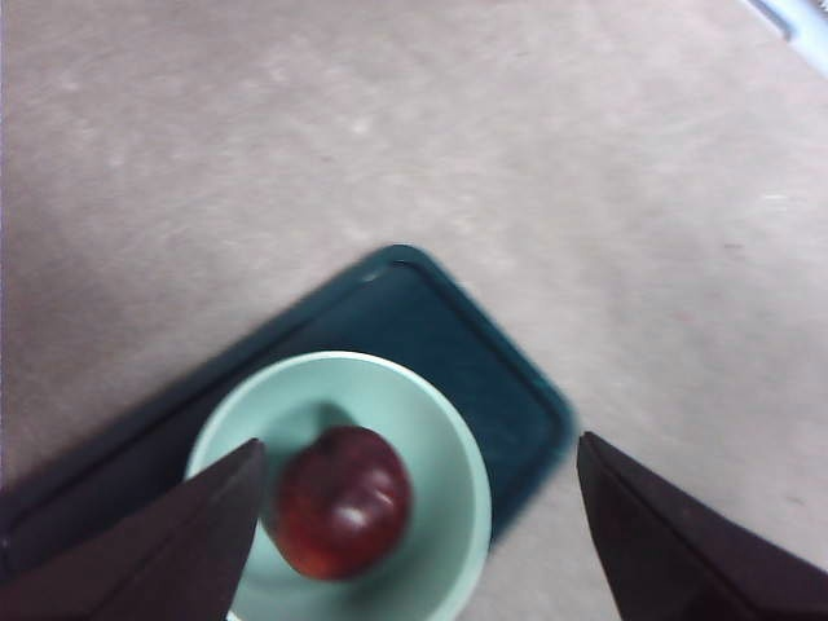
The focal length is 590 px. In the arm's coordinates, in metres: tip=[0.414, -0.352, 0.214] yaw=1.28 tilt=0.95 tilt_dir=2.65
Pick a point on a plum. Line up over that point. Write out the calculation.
Plum: at (344, 502)
Spot straight below the gripper: (331, 572)
Offset right in the image ≈ 0.002 m
Offset up in the image ≈ 0.025 m
Image right, in the arm's axes = (cos(yaw), sin(yaw)) = (cos(1.28), sin(1.28)) = (0.287, 0.958)
Image up, in the arm's axes = (-sin(yaw), cos(yaw)) = (-0.958, 0.287)
Move = offset right × image right + offset up × image up = 0.002 × (0.287, 0.958) + 0.025 × (-0.958, 0.287) = (-0.023, 0.009) m
Target = tip + move = (0.414, -0.352) + (-0.023, 0.009) = (0.391, -0.343) m
Length of the move = √((-0.023)² + 0.009²) = 0.025 m
Already lined up (within 0.02 m)? 0.025 ≥ 0.02, so no
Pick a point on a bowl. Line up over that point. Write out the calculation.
Bowl: at (445, 439)
Spot straight below the gripper: (331, 572)
Offset right in the image ≈ 0.047 m
Offset up in the image ≈ 0.056 m
Image right, in the arm's axes = (cos(yaw), sin(yaw)) = (cos(1.28), sin(1.28)) = (0.287, 0.958)
Image up, in the arm's axes = (-sin(yaw), cos(yaw)) = (-0.958, 0.287)
Move = offset right × image right + offset up × image up = 0.047 × (0.287, 0.958) + 0.056 × (-0.958, 0.287) = (-0.040, 0.061) m
Target = tip + move = (0.414, -0.352) + (-0.040, 0.061) = (0.374, -0.291) m
Length of the move = √((-0.040)² + 0.061²) = 0.073 m
Already lined up (within 0.02 m)? 0.073 ≥ 0.02, so no
